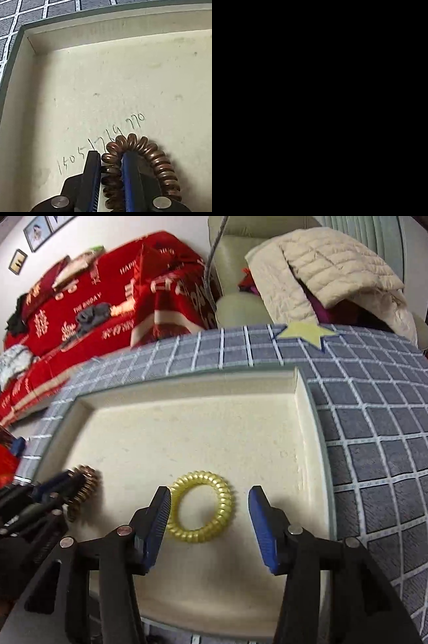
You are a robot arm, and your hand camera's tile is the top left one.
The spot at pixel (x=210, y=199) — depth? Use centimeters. I'd say 11 centimeters.
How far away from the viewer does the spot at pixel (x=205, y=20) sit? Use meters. That's 0.18 meters.
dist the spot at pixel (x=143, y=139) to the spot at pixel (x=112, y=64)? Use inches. It's about 3 inches.
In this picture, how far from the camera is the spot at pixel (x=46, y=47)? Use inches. It's 8 inches away.
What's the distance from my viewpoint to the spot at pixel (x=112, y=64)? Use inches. About 7 inches.
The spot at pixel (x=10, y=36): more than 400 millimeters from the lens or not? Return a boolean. false
